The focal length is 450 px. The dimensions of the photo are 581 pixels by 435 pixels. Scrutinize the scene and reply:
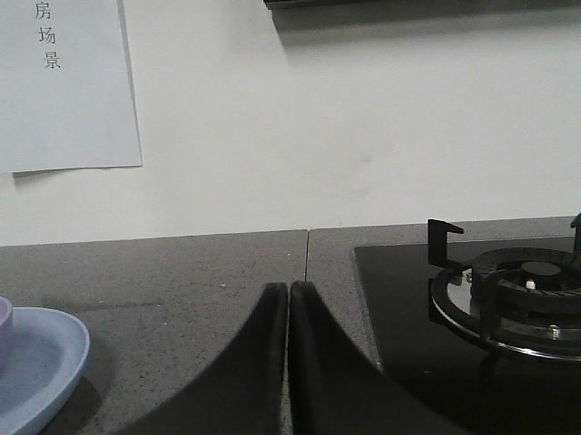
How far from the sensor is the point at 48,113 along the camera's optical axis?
0.630 metres

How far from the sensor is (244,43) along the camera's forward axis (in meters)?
0.603

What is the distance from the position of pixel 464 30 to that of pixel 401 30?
0.082 metres

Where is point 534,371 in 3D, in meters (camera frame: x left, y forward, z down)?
(-0.165, 0.308, 0.110)

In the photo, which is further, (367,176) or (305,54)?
(367,176)

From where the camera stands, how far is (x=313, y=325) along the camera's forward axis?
0.091 m

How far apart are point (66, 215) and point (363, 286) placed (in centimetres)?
47.9

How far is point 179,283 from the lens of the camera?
51.0 centimetres

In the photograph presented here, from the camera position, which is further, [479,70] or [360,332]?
[479,70]

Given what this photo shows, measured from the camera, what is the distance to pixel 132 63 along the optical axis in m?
0.615

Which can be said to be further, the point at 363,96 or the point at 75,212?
the point at 75,212

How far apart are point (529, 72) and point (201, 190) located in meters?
0.482

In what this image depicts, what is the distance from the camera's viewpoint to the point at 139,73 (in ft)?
2.031

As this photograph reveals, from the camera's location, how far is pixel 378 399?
67 millimetres

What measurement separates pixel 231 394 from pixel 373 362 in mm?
293

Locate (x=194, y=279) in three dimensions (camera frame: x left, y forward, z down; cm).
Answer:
(11.3, 51.6, 8.1)

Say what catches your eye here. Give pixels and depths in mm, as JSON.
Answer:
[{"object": "burner grate", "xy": [514, 298], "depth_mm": 353}]

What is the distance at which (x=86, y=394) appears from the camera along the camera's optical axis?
0.323 meters
